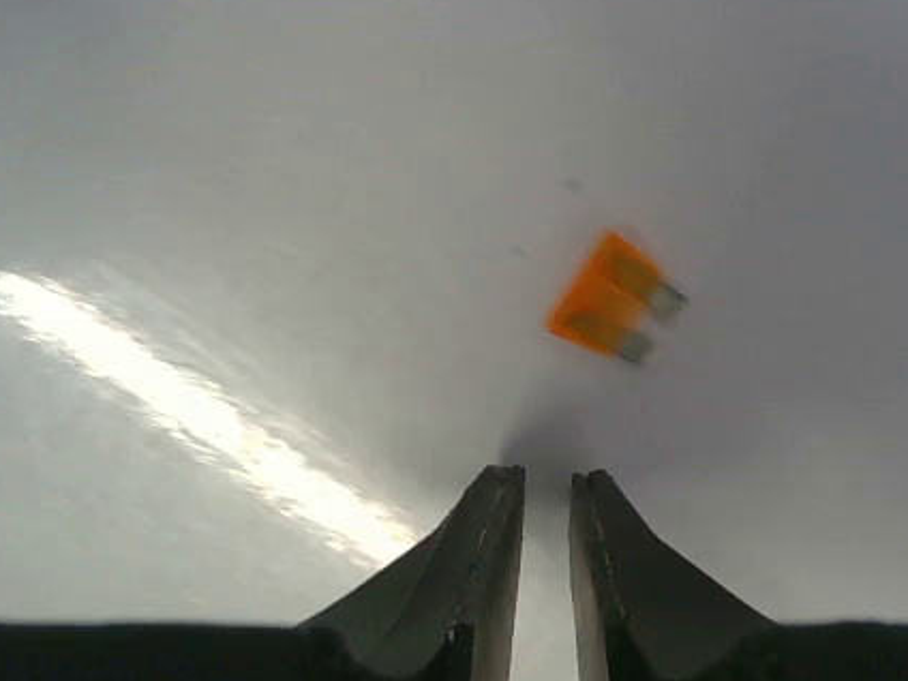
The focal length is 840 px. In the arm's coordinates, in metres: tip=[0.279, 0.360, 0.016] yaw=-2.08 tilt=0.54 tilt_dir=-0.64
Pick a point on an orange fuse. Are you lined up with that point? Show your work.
Orange fuse: pixel (619, 283)
Going straight down, the gripper lands at: (527, 478)
Offset right in the picture ≈ 0.015 m
Offset up in the picture ≈ 0.036 m
Picture right, in the arm's axes = (cos(yaw), sin(yaw)) = (cos(-2.08), sin(-2.08)) = (-0.487, -0.873)
Picture up, in the arm's axes = (-sin(yaw), cos(yaw)) = (0.873, -0.487)
Move = offset right × picture right + offset up × picture up = 0.015 × (-0.487, -0.873) + 0.036 × (0.873, -0.487) = (0.024, -0.031) m
Target = tip + move = (0.279, 0.360) + (0.024, -0.031) = (0.303, 0.329) m
Distance to move = √(0.024² + (-0.031)²) = 0.039 m
Lined up (within 0.02 m)? 0.039 ≥ 0.02, so no
